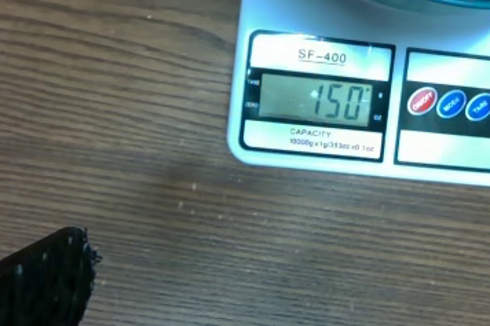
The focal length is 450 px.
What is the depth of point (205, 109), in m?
0.223
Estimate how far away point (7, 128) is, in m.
0.215
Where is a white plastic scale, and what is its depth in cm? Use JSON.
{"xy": [387, 94], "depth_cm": 21.1}
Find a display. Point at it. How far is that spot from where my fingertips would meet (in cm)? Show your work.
Where the fingertips would meet: pixel (307, 256), depth: about 9.5 cm
Display: pixel (302, 98), depth: about 20.9 cm
Ahead = object depth - fingertip depth = 20.9 - 9.5 = 11.4 cm
Right of the fingertips: about -0.4 cm
Down from the fingertips: about -3.3 cm
Distance = sqrt(ahead^2 + right^2 + down^2) = sqrt(11.4^2 + (-0.4)^2 + (-3.3)^2) = 11.9 cm
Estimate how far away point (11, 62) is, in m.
0.217
